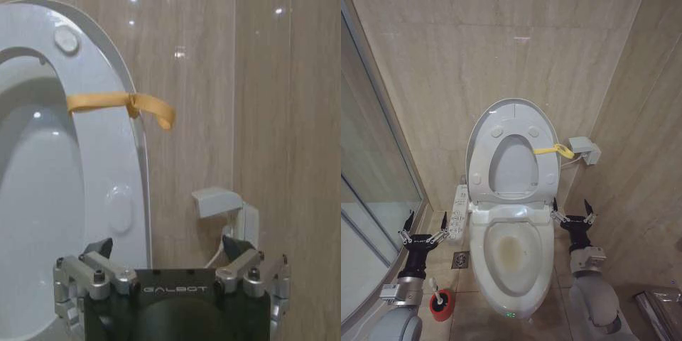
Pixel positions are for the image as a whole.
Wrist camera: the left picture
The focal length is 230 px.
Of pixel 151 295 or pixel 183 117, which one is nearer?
pixel 151 295

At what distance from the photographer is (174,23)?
0.577m

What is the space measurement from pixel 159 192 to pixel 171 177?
4.0 cm

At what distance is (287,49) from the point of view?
441 millimetres

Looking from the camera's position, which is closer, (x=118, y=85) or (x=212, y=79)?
(x=118, y=85)

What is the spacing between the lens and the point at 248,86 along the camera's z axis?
59.1 cm

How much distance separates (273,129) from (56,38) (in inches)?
16.64

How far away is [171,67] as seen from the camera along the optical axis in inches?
22.36

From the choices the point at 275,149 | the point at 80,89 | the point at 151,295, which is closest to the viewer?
the point at 151,295

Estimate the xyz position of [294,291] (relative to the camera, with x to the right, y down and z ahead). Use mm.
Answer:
(228, 168, 427)

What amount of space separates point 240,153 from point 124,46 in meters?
0.349

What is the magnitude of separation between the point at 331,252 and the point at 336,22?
25.2 centimetres

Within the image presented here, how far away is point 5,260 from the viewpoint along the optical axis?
33.3 cm

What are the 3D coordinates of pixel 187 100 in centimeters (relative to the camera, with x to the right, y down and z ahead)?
(4.0, -13.0, 56.9)

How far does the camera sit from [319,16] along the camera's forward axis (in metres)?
0.369

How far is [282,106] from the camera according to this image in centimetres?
46.0

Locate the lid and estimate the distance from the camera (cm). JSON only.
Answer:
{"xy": [15, 214], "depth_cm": 34.4}

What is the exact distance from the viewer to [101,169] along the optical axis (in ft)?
0.967
